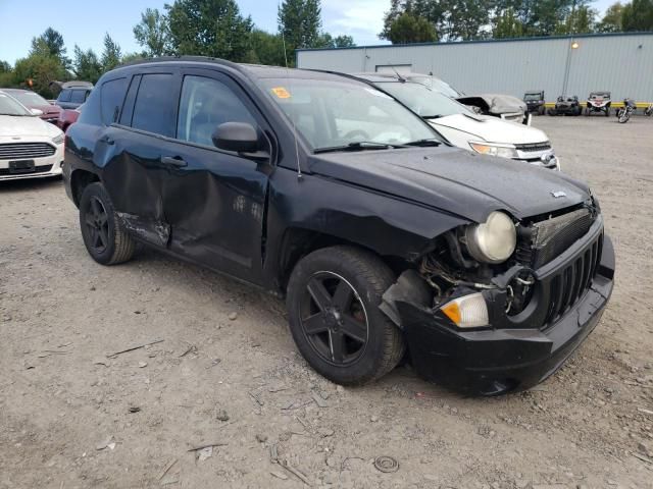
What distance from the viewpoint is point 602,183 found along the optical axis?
9023mm

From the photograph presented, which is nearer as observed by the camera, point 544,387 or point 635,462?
point 635,462

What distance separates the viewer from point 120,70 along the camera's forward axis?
4688 mm

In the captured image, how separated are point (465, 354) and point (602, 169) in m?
9.84

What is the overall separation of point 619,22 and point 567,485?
273 feet

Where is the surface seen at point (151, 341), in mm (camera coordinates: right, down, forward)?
(-1175, 654, 3484)

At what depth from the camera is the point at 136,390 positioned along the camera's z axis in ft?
9.57

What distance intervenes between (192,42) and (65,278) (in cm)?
6381

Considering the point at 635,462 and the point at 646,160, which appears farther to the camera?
the point at 646,160

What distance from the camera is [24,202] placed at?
25.6 feet

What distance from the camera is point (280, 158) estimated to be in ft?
10.2

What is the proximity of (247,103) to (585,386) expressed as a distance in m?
2.66

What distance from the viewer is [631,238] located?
227 inches

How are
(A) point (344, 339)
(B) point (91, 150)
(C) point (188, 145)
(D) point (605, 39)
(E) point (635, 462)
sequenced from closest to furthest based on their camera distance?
(E) point (635, 462)
(A) point (344, 339)
(C) point (188, 145)
(B) point (91, 150)
(D) point (605, 39)

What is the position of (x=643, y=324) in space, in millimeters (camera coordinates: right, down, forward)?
(2274, 575, 3725)

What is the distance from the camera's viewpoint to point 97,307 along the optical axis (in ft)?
13.2

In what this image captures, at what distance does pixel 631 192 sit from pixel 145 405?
822 centimetres

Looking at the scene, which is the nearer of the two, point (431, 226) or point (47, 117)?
point (431, 226)

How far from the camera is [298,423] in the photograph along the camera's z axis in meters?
2.64

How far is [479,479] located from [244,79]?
269cm

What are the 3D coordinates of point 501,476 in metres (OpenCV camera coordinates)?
(0.77, 1.02, 2.28)

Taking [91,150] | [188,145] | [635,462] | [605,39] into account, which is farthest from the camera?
[605,39]

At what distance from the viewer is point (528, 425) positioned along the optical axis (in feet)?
8.63
